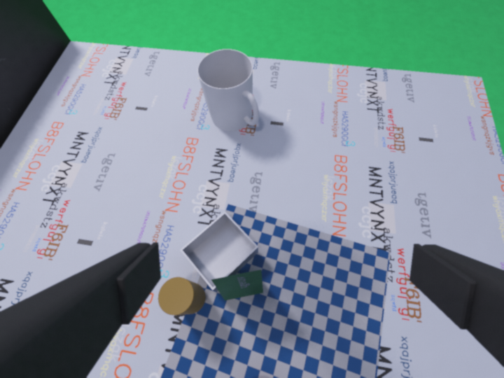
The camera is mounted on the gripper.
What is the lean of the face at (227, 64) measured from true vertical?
~1 deg
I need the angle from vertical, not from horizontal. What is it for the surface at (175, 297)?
~90 deg
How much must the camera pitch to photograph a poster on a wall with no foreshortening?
~65 deg
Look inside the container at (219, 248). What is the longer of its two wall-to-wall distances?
~7.9 cm
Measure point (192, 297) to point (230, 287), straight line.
~4.8 cm
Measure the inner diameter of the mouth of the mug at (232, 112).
~8.6 cm
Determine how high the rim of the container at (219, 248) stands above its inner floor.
~3.7 cm
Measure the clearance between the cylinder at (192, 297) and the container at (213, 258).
~1.2 cm
